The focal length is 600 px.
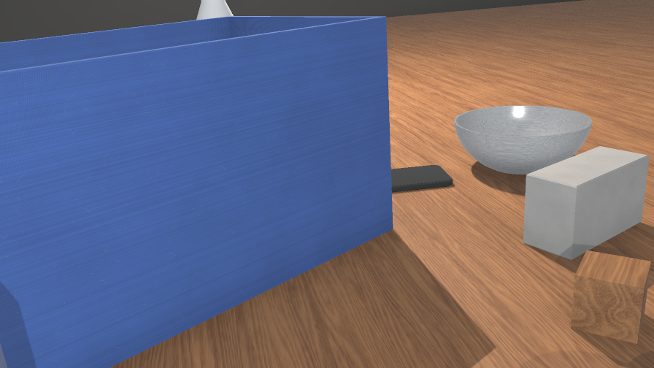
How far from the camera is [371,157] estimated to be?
591 millimetres

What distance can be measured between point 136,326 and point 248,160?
0.506 ft

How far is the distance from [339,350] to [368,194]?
198 mm

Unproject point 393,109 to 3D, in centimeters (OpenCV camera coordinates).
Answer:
(13.3, -14.9, 118.4)

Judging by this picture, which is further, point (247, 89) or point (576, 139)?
point (576, 139)

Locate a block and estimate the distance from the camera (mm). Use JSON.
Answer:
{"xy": [610, 296], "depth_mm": 422}

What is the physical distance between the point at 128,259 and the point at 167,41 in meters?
0.341

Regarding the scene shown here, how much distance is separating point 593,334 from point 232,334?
10.72 inches

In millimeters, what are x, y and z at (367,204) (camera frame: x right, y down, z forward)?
(41, 21, 601)

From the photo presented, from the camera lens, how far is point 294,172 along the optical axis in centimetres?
52.5

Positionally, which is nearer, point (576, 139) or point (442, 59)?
point (576, 139)

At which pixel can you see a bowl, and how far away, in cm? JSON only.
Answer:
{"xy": [522, 124], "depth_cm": 86.2}

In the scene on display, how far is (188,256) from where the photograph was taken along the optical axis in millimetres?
466

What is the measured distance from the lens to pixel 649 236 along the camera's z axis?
581 mm

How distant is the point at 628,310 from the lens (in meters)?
0.418

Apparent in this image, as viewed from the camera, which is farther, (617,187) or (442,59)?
(442,59)

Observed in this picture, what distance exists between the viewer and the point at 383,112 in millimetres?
590

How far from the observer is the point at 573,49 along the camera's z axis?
70.26 inches

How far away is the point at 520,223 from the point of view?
24.76 inches
